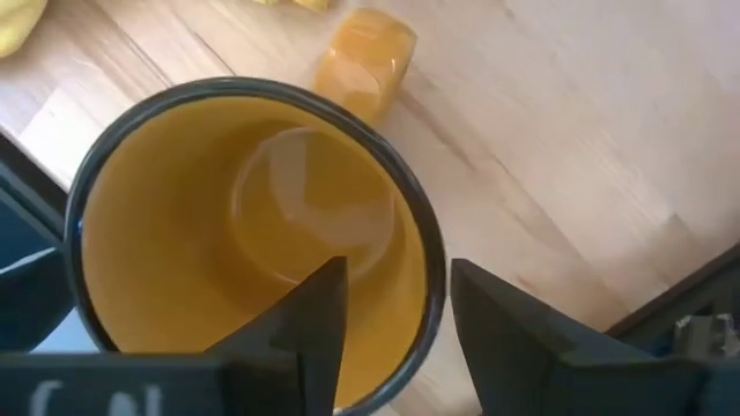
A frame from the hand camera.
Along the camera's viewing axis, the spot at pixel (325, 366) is 2.8 inches out.
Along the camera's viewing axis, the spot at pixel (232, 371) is 1.3 inches out.
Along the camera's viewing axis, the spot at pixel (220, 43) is 7.2 inches out.
